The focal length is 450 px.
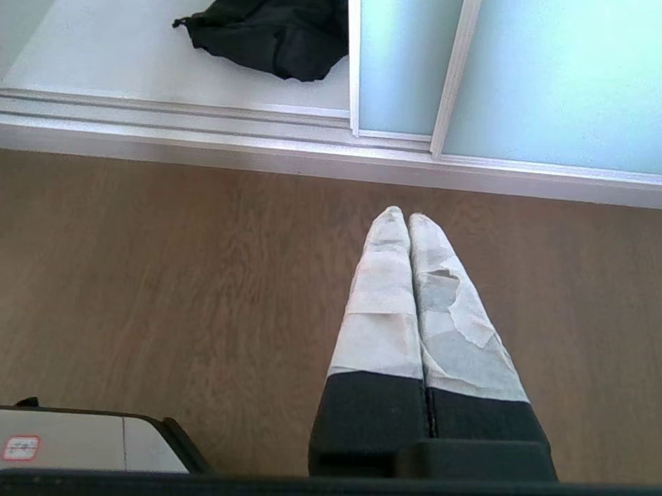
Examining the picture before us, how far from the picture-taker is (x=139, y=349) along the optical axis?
0.75m

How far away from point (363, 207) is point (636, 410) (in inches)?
22.70

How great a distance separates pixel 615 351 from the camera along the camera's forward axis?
721 mm

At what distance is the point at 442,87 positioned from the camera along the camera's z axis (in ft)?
2.34

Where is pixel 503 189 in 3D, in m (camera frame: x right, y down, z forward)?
(0.340, -0.115, 0.854)

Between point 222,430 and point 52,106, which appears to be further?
point 52,106

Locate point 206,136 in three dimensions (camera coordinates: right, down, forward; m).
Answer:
(-0.233, -0.211, 0.862)

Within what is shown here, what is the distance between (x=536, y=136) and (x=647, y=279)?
1.128 feet

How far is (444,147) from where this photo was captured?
31.11 inches

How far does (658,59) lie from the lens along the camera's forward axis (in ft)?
1.91

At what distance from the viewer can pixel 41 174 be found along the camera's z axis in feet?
3.02

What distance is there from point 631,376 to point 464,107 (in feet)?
1.72

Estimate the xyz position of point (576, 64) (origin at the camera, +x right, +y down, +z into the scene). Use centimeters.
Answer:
(34.9, -26.1, 60.5)

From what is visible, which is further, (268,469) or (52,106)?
(52,106)

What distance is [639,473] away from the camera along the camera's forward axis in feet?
2.09

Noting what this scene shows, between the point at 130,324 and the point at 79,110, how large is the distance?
0.45 meters

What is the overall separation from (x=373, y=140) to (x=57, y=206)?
0.61 m

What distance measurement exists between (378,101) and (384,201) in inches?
7.53

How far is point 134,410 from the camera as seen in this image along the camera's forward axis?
707mm

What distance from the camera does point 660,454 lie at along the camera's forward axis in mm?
649
